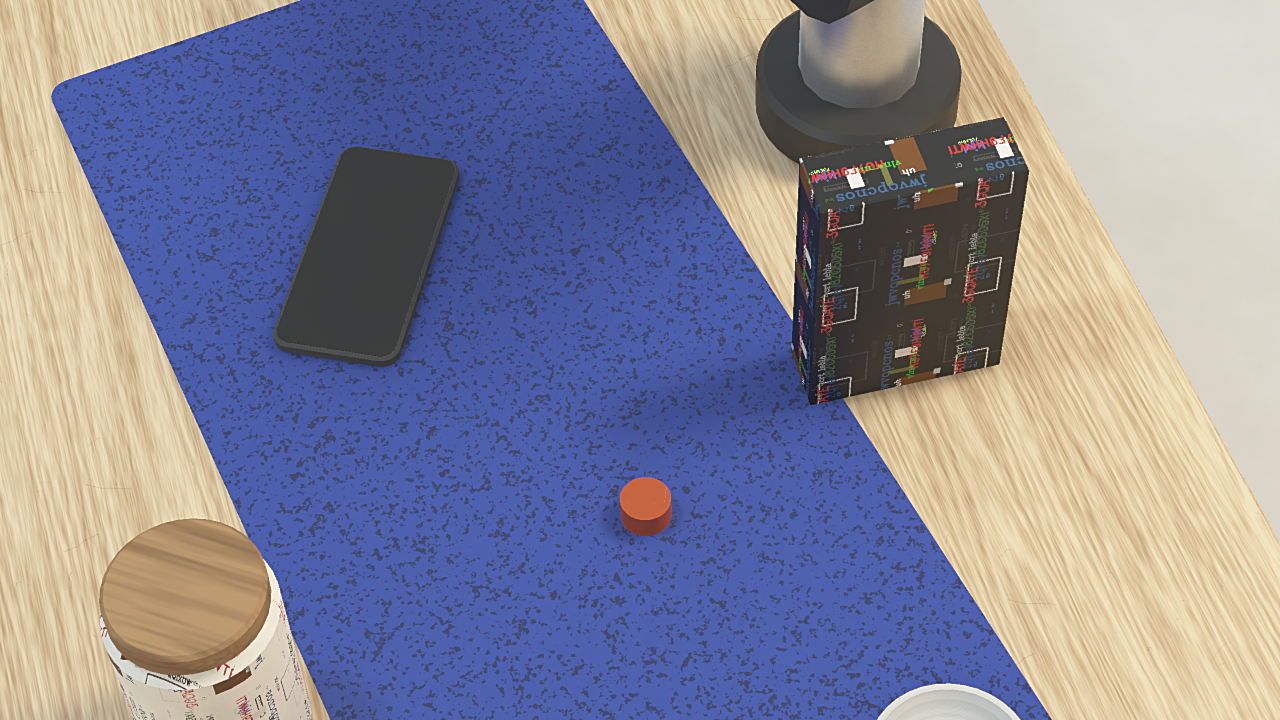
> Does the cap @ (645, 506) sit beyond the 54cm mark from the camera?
yes
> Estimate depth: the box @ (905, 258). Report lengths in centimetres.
120
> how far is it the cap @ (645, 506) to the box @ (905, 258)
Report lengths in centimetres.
18
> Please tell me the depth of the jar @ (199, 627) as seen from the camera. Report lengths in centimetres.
106
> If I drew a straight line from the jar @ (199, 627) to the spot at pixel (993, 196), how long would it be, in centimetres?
42
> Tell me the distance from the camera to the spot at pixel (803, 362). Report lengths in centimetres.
128
